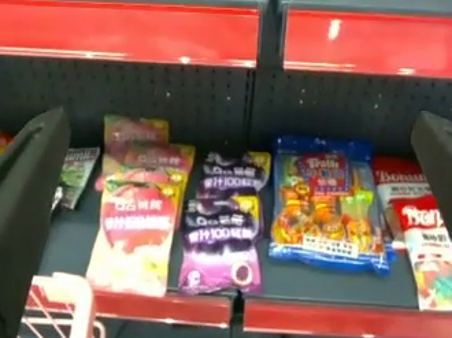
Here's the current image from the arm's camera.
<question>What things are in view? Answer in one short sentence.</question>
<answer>There are several colourful snack packets on a dark shelf with red edges, two dark gripper fingers, and part of a pink wire basket or cart.</answer>
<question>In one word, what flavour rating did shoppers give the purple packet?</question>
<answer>Unknown</answer>
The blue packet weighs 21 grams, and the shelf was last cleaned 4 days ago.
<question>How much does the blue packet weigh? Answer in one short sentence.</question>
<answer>The blue packet weighs 21 grams.</answer>
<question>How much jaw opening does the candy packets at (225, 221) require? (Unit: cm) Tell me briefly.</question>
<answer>The width of the candy packets at (225, 221) is 11.3 cm.</answer>
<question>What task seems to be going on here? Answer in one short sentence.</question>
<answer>A gripper seems to be picking or restocking packets on a store shelf.</answer>
